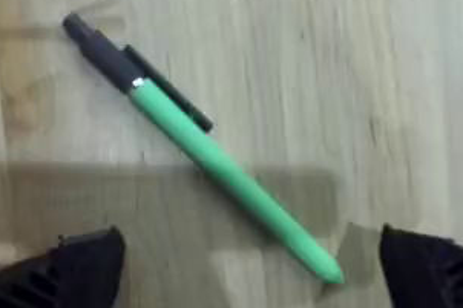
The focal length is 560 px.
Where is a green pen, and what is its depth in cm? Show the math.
Pixel: (124, 68)
Endpoints: (70, 16), (343, 273)
Size in the image = √((343 − 70)² + (273 − 16)²) = 375 px
Actual size ≈ 14.3 cm
Distance from the camera = focal length × actual size ÷ size in the image = 560 × 14.3 ÷ 375 = 21.4 cm
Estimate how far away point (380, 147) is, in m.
0.242
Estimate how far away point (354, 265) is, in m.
0.241
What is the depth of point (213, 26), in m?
0.218
